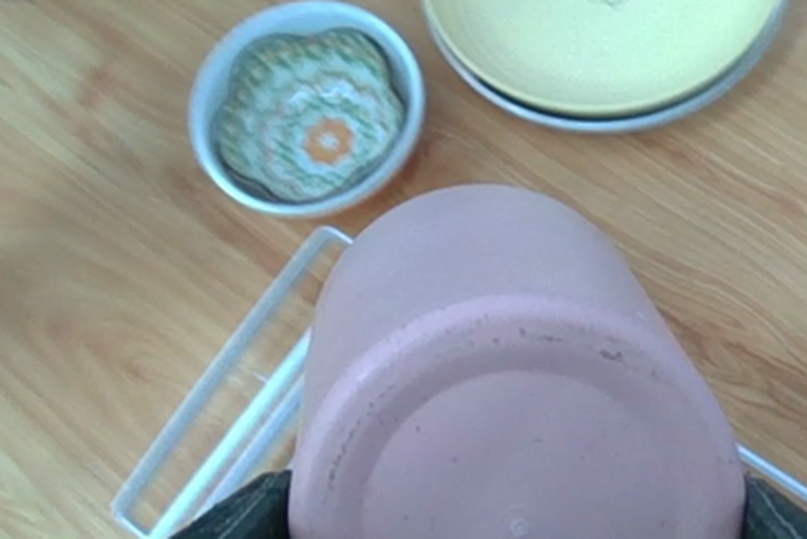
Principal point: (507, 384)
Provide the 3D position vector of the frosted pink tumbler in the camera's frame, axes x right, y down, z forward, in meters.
[0.001, 0.015, 0.121]
